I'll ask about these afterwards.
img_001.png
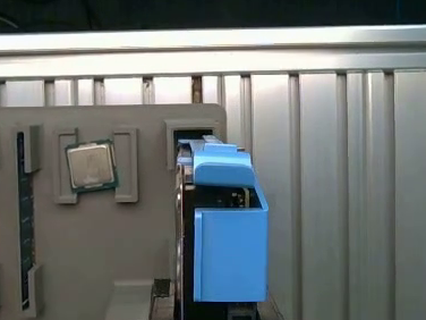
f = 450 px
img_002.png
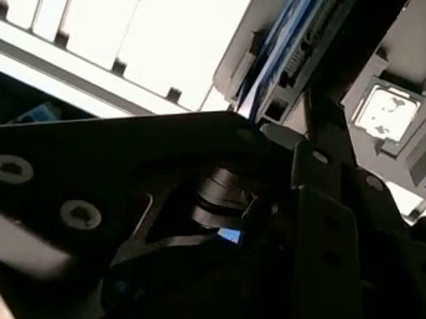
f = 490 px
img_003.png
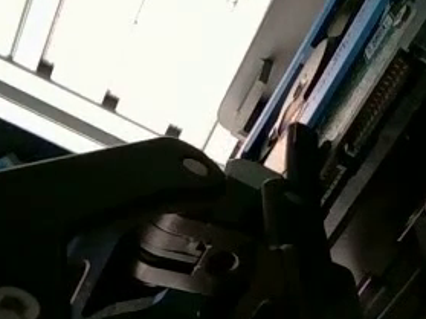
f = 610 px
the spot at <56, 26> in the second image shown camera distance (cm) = 32.8
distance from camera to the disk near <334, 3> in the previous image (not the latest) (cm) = 14.6
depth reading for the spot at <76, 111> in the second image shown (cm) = 129.1
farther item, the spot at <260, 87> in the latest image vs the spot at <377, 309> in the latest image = spot at <260, 87> in the latest image
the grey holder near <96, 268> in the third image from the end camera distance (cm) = 36.2
